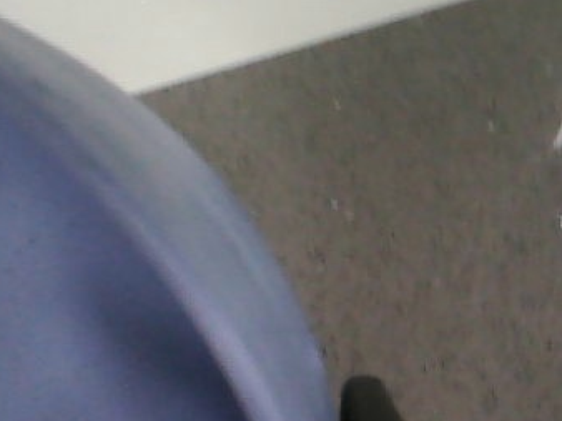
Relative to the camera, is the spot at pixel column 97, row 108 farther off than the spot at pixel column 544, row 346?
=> No.
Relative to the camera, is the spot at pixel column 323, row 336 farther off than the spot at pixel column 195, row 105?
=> No.
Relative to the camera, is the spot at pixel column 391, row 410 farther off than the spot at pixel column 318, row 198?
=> No.
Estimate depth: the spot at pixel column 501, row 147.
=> Roughly 459 millimetres.
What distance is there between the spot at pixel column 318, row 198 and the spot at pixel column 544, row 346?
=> Roughly 142 millimetres.
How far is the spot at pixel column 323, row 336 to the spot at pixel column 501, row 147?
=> Roughly 153 millimetres.
